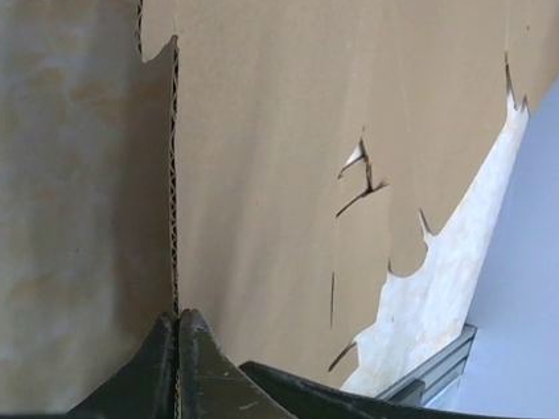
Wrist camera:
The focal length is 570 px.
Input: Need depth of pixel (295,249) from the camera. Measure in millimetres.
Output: about 335 mm
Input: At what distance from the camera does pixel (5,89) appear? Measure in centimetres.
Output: about 16.1 cm
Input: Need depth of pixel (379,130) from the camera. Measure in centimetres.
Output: about 38.2 cm
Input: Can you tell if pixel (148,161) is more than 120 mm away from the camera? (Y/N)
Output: Y
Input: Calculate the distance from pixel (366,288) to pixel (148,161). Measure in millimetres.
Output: about 269 mm
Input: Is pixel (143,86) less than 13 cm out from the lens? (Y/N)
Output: N
